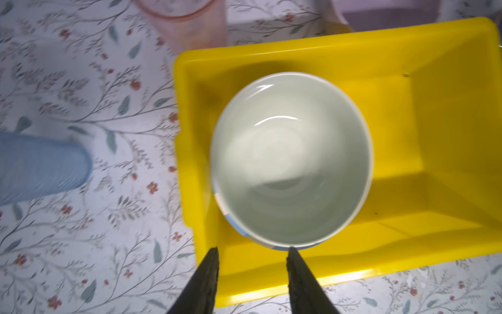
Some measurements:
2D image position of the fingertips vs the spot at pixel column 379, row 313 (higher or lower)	higher
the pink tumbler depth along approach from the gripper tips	11.5 cm
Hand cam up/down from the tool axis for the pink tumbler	up
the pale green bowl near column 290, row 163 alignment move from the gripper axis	right: 5.5 cm, down: 2.5 cm
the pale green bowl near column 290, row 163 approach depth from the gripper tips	14.5 cm
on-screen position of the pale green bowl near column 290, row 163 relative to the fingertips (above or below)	above
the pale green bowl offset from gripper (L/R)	right: 5.5 cm
